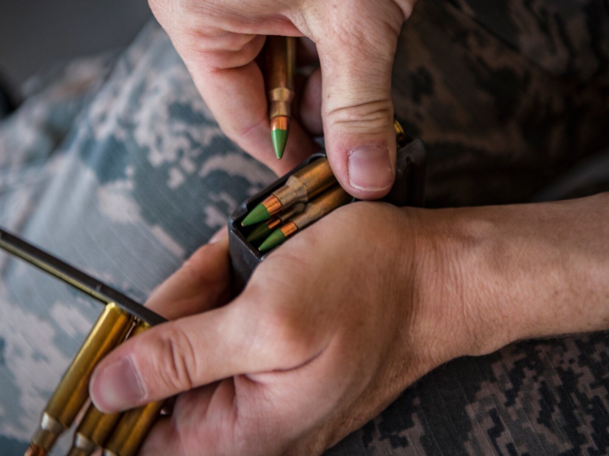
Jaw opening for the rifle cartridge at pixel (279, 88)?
0.009 m.
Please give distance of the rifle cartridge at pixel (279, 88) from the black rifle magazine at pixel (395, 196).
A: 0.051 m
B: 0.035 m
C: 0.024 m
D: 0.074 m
A
